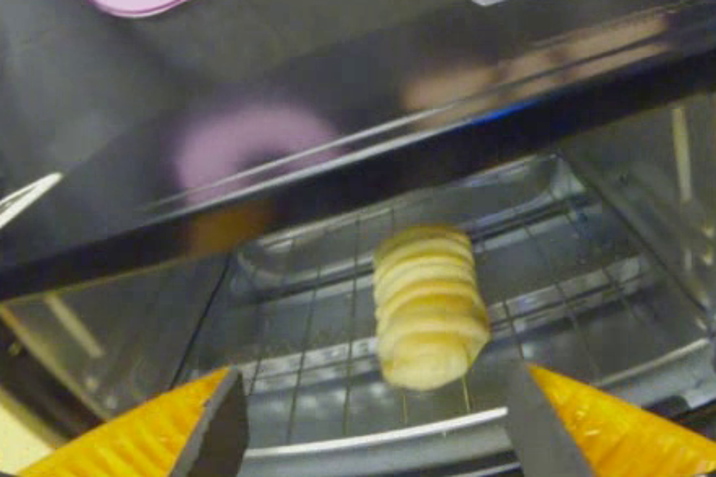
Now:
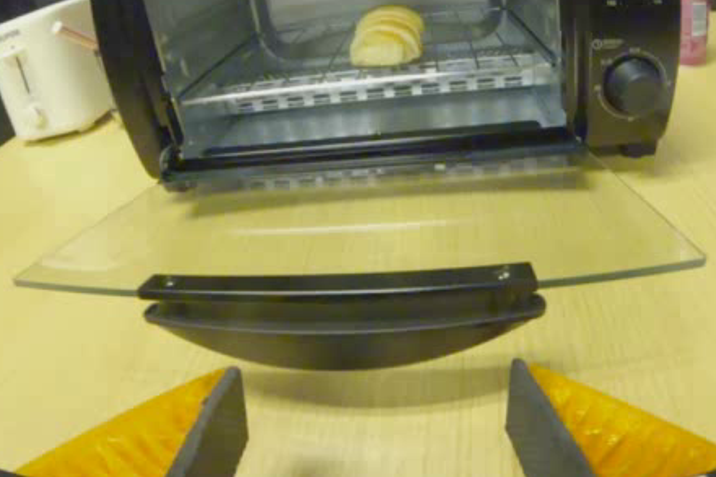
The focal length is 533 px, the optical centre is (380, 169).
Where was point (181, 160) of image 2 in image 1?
out of view
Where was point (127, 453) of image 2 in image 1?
on the gripper
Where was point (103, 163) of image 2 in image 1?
hidden
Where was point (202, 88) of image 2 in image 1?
hidden
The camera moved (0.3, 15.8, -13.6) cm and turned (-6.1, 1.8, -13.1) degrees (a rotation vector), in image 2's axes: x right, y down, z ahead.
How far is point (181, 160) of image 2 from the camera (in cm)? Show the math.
Match in image 1: out of view, so can't triangulate
Depth by eye: about 35.5 cm
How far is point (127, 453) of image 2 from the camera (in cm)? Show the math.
Match in image 1: it moves with the camera, so can't triangulate
Depth by eye: about 9.1 cm
